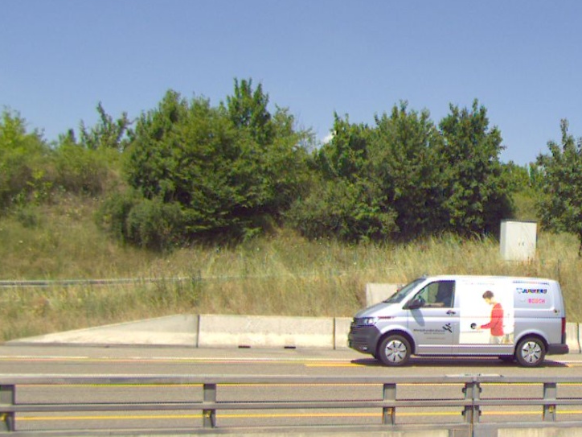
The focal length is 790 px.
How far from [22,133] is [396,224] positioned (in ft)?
63.8

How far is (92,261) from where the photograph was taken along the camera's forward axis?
38.2 meters

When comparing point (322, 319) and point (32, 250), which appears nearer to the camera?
point (322, 319)

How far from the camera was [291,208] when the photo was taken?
1671 inches

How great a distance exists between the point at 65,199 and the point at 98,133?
906 centimetres

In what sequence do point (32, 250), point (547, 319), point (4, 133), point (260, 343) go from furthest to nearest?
point (4, 133)
point (32, 250)
point (260, 343)
point (547, 319)

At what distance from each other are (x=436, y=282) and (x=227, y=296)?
6.69m

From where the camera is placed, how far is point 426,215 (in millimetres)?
45468

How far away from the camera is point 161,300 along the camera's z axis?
2540 cm

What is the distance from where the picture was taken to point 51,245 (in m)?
38.8

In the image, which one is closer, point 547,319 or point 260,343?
point 547,319

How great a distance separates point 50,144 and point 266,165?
12.2 meters

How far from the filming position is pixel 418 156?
154 feet

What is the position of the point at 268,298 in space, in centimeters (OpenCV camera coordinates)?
(-64, 239, 2528)

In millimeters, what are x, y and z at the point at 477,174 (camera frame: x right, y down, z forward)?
(11283, -2689, 47458)

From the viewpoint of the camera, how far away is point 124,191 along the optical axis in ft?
131

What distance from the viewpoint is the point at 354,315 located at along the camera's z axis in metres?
21.4

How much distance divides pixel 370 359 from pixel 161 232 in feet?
76.9

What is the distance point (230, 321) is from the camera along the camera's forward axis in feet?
69.9

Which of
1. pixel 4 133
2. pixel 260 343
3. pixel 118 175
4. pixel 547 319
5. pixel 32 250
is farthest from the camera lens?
pixel 4 133

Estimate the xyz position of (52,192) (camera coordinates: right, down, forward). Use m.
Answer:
(-11.33, -1.06, 42.26)

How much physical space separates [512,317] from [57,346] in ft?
36.3

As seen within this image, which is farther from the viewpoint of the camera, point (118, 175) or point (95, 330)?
point (118, 175)
